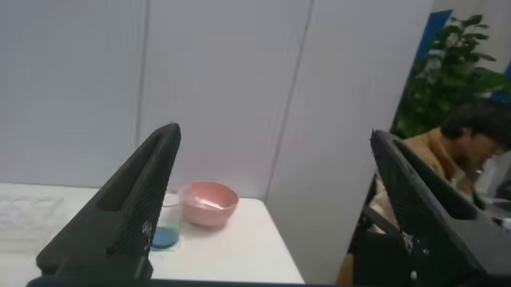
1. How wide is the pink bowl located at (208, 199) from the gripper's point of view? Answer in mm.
Just about 145 mm.
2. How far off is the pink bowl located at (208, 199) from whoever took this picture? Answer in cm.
Estimated at 71.3 cm.
